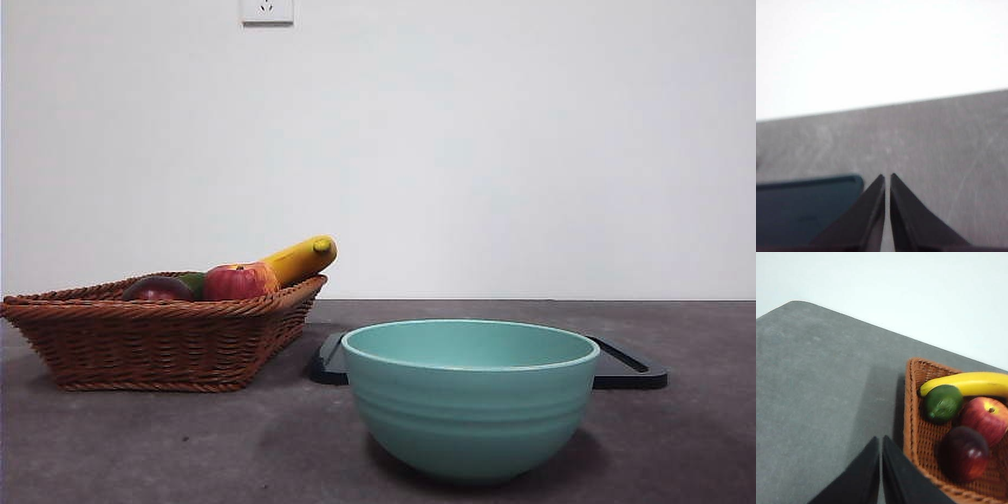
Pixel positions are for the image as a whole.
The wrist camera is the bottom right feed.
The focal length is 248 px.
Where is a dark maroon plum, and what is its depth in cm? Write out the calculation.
Position in the image: (965, 452)
Endpoints: (944, 475), (982, 437)
Apparent span = √((982 - 944)² + (475 - 437)²) = 54 px
True span ≈ 6.9 cm
Depth = focal length · true span / apparent span = 248 · 6.9 / 54 = 31.7 cm
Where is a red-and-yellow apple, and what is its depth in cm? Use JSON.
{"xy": [986, 417], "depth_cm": 35.3}
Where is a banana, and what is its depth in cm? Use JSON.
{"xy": [980, 384], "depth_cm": 44.0}
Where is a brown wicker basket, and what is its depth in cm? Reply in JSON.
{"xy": [912, 416], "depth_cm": 31.7}
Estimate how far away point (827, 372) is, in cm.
45.2
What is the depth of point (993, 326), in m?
0.707
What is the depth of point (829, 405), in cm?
37.9
